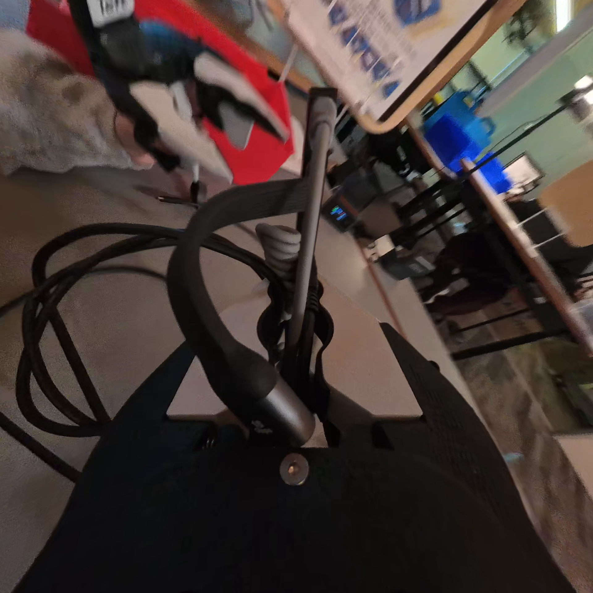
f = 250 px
Operator: Is the black hub near 321,96 more than 2 in from where the picture was taken? (yes/no)
Robot: Yes.
Operator: Is the poster near 369,41 more than 10 in from where the picture was taken? (yes/no)
Robot: Yes.
Operator: Is the point at 195,70 more than 4 in from where the picture was taken? (yes/no)
Robot: Yes.
Operator: Is the point at 543,396 more than 60 in from where the picture was taken? (yes/no)
Robot: Yes.
Operator: Is the point at 14,267 more than 6 in from where the picture was taken? (yes/no)
Robot: Yes.
Operator: Is the point at 130,285 more than 7.4 in from where the picture was taken? (yes/no)
Robot: Yes.
